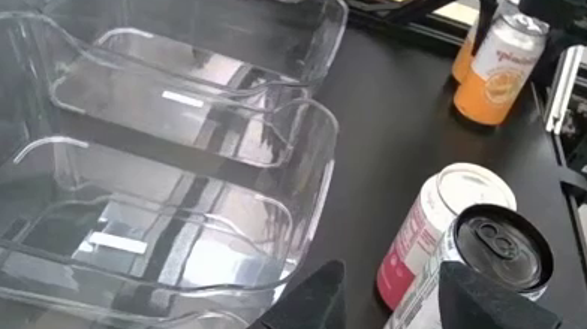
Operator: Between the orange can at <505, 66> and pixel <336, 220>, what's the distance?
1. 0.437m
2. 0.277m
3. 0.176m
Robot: 2
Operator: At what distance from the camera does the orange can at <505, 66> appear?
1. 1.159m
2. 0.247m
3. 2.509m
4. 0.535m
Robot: 4
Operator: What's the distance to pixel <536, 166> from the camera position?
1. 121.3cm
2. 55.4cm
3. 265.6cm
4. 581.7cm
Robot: 2
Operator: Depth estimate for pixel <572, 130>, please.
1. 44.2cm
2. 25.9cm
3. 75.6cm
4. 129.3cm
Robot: 3
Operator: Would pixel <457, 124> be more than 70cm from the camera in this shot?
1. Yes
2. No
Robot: 2
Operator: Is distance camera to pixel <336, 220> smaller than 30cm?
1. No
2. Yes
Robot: 1
